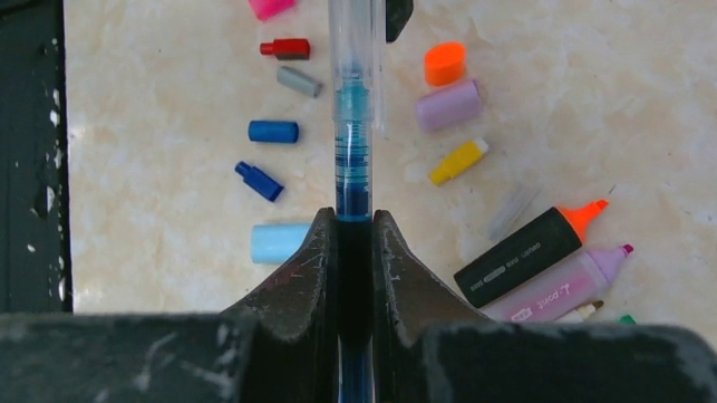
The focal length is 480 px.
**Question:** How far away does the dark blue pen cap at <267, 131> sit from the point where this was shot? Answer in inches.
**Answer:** That's 12.5 inches.

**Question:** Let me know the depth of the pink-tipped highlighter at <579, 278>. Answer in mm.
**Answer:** I'd say 272 millimetres.

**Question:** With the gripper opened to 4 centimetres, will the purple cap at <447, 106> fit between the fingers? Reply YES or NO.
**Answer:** YES

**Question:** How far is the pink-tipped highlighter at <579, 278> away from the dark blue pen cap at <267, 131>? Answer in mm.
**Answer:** About 210 millimetres.

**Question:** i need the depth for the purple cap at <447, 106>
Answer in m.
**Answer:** Its depth is about 0.299 metres.

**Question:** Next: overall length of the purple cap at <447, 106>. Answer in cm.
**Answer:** 4.0 centimetres.

